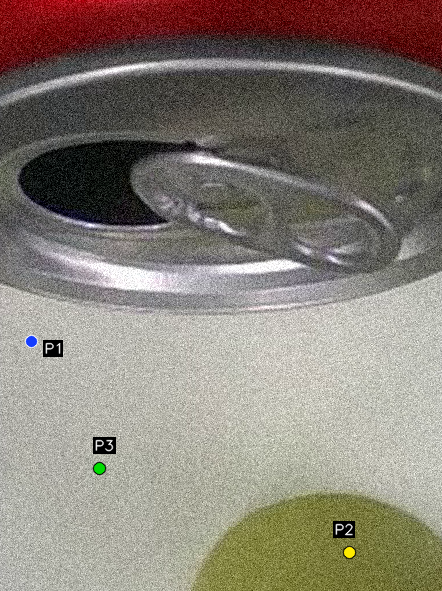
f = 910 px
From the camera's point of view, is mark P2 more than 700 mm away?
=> No.
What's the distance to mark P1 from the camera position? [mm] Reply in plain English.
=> Relative to the camera, mark P1 sits at a depth of 486 mm.
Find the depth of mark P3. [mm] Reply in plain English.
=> The camera sees mark P3 at a depth of 508 mm.
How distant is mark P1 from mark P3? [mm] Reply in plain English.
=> The estimated distance from mark P1 to mark P3 is 80 mm.
